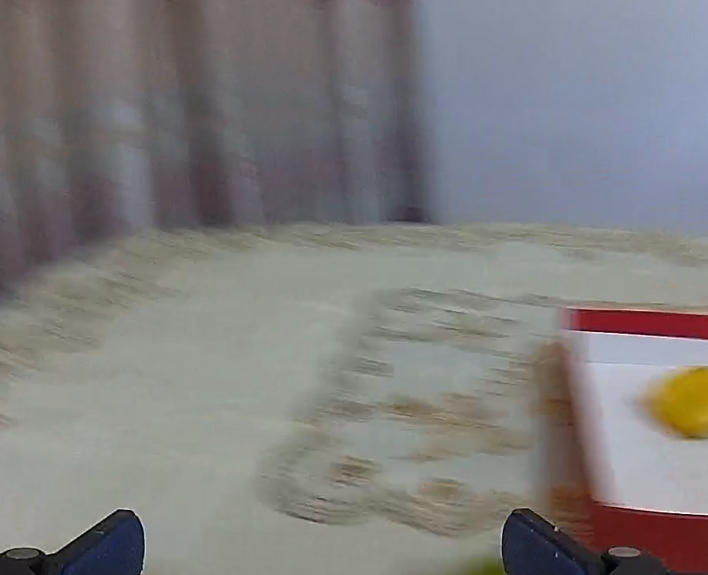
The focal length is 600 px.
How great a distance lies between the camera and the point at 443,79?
1351mm

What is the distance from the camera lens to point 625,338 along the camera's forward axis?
1.137 ft

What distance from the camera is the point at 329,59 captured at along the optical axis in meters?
1.212

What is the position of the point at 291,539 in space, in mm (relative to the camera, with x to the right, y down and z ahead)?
(-26, 103, 232)

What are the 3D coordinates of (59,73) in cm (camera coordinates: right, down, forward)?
(-43.9, -34.2, 80.2)

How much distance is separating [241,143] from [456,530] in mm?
885

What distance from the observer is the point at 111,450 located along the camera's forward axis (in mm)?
303

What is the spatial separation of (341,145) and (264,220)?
305 mm

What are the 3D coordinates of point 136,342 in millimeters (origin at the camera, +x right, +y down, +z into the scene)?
(-168, 40, 443)

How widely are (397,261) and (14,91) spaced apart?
2.015ft

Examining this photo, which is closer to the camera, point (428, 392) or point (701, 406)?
point (701, 406)

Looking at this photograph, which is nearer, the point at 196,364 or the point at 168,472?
the point at 168,472

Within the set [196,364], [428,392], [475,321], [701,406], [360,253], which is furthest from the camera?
[360,253]

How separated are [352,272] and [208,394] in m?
0.231

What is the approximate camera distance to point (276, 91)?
1.070 meters

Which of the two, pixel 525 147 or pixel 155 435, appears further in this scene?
pixel 525 147

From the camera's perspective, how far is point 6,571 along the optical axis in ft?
0.250

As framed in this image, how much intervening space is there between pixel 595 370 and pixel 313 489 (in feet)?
0.621

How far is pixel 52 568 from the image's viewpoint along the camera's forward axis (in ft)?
0.286

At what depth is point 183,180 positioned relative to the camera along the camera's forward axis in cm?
101.5

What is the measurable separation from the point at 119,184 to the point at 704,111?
110.2 cm

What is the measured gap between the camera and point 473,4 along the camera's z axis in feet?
4.077

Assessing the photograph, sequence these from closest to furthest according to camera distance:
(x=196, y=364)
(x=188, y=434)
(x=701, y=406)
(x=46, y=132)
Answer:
(x=701, y=406)
(x=188, y=434)
(x=196, y=364)
(x=46, y=132)
